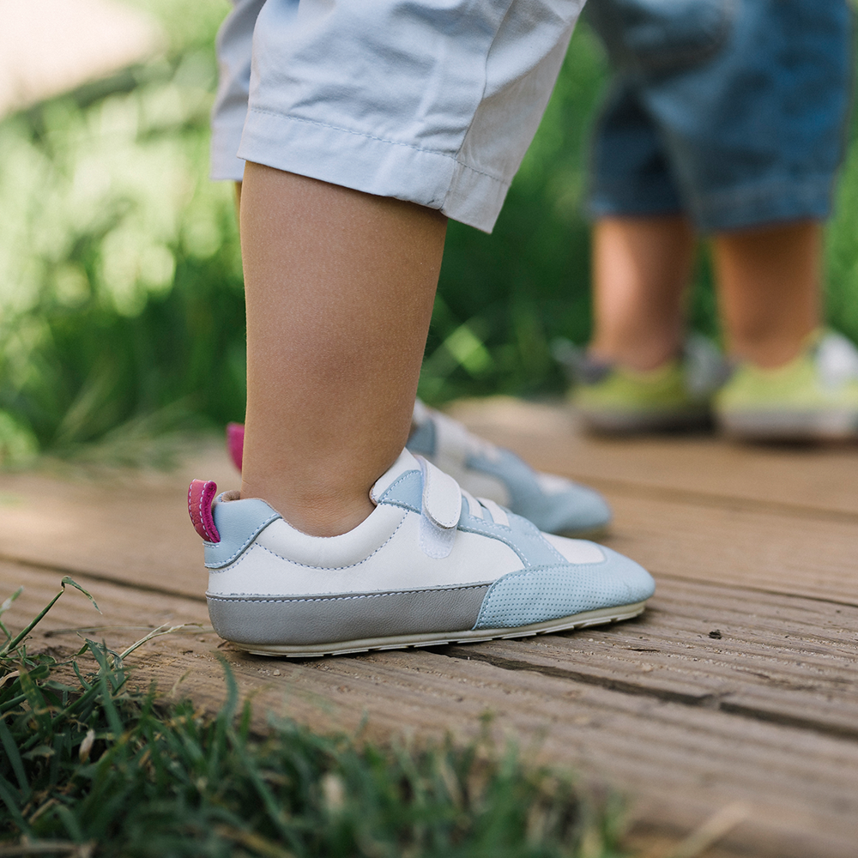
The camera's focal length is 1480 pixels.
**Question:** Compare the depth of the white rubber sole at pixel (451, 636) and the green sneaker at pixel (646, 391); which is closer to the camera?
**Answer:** white rubber sole

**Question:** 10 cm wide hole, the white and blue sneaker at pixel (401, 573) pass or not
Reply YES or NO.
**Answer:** YES

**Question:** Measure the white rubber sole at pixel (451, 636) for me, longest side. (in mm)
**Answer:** 135

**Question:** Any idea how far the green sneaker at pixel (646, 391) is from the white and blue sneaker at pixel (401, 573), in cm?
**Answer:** 43.6

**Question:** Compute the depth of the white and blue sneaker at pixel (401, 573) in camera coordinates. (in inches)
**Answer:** 19.0

